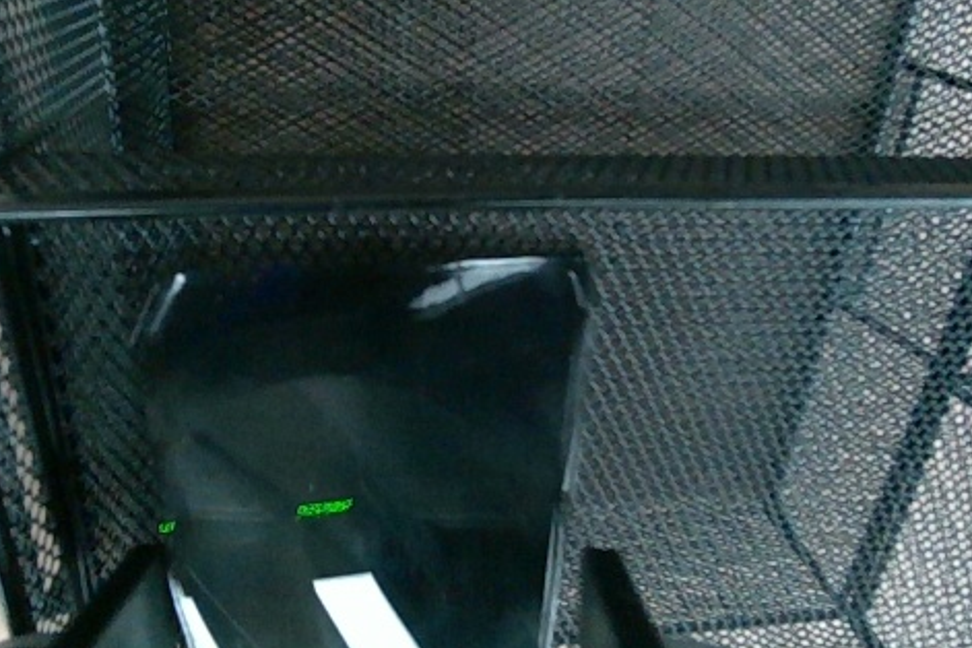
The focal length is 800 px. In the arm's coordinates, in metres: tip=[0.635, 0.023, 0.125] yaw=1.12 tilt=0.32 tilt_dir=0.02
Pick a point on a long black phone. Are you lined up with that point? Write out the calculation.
Long black phone: at (355, 506)
Spot straight below the gripper: (381, 574)
Error right in the picture ≈ -0.004 m
Error up in the picture ≈ 0.020 m
Picture right, in the arm's axes = (cos(yaw), sin(yaw)) = (cos(1.12), sin(1.12)) = (0.436, 0.900)
Picture up, in the arm's axes = (-sin(yaw), cos(yaw)) = (-0.900, 0.436)
Move = error right * picture right + error up * picture up = -0.004 * (0.436, 0.900) + 0.020 * (-0.900, 0.436) = (-0.020, 0.005) m
New position = tip + move = (0.635, 0.023) + (-0.020, 0.005) = (0.615, 0.028) m
Distance to move = sqrt((-0.020)^2 + 0.005^2) = 0.021 m
Lined up (within 0.02 m)? 0.021 >= 0.02, so no
